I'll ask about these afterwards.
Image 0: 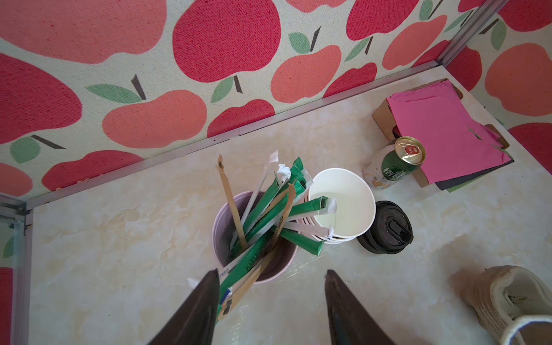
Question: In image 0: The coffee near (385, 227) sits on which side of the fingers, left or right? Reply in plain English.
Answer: The side of the gripper that the coffee near (385, 227) is on is the right.

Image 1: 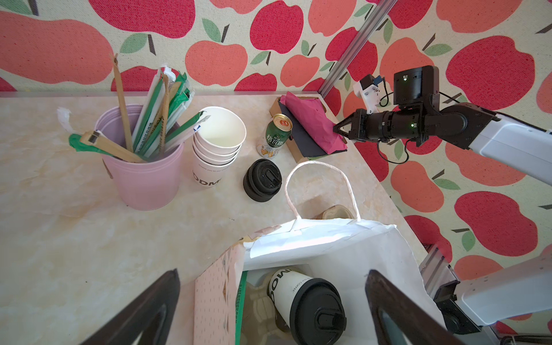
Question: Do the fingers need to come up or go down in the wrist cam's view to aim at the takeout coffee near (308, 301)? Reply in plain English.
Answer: To point right at the takeout coffee near (308, 301), the image-frame shift for the gripper is down.

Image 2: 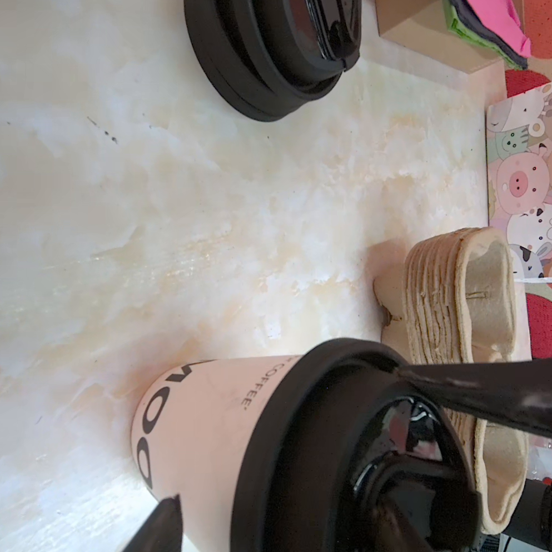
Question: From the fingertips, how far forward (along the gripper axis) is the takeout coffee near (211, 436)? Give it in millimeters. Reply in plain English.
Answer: The gripper's remaining advance to be level with the takeout coffee near (211, 436) is 29 mm.

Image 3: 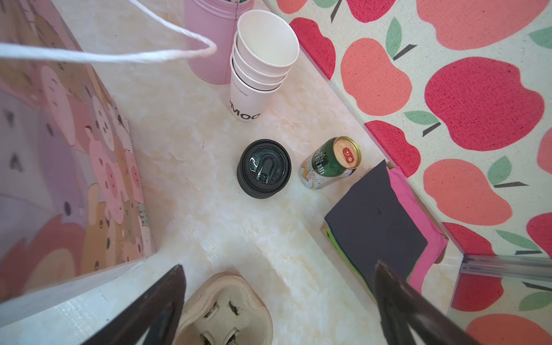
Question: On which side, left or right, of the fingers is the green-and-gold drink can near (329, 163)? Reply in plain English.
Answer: To reach the green-and-gold drink can near (329, 163), the hand has to go right.

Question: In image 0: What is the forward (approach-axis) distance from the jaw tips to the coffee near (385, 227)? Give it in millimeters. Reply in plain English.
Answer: The axial distance from the jaws to the coffee near (385, 227) is 200 mm.

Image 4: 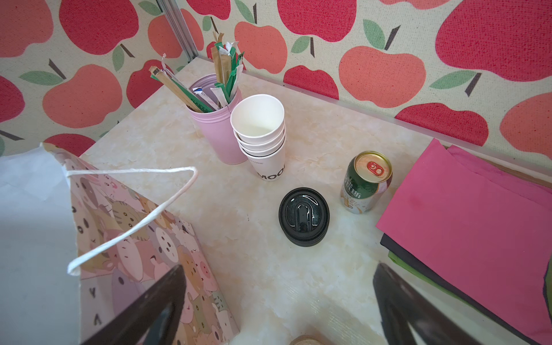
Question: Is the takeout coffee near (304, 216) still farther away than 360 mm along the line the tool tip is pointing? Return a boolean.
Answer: false

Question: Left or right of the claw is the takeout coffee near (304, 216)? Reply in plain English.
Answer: In this image, the takeout coffee near (304, 216) sits on the gripper's right.

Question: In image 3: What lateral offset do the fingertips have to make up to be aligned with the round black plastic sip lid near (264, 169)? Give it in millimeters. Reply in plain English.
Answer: To line the gripper up with the round black plastic sip lid near (264, 169), it needs to move 19 mm left.

